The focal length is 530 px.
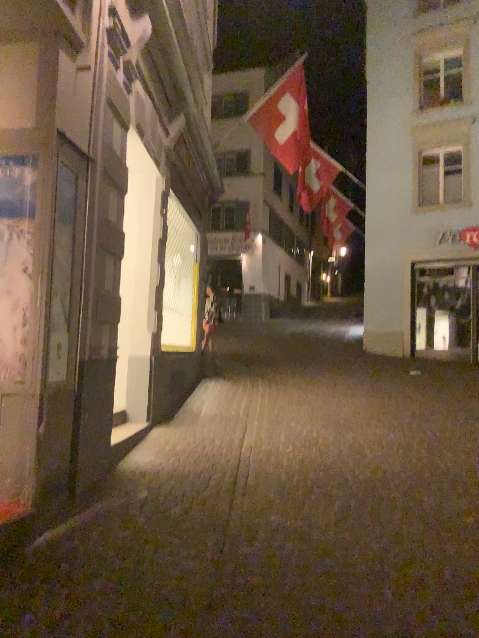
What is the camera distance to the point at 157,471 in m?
4.48

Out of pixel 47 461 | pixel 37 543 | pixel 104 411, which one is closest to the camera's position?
pixel 37 543

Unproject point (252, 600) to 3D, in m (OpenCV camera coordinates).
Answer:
(0.07, 1.45, 2.66)

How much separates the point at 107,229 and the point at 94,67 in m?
1.15

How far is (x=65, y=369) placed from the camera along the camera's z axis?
3.54 metres

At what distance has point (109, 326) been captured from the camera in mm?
4199

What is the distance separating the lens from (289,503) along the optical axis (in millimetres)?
3965

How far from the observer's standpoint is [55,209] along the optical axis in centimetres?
337

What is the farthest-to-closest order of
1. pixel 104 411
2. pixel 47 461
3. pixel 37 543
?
pixel 104 411, pixel 47 461, pixel 37 543

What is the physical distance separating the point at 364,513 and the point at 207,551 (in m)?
1.26

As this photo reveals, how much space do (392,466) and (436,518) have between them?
109 cm

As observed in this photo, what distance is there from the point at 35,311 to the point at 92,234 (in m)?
0.82

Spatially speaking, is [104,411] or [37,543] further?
[104,411]

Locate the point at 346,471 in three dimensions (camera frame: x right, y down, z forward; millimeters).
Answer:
(960, 1411, 4715)

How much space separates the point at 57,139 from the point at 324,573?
3.06 m

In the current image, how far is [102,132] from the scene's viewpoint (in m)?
3.97

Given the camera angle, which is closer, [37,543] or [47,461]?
[37,543]

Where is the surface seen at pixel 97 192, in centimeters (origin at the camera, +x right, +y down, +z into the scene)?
(-103, -88, 389)

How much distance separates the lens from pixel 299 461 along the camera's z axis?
494cm

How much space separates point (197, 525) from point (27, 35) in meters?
3.32

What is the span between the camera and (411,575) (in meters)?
2.93

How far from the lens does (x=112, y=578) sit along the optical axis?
275 cm

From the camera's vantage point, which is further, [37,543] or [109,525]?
[109,525]
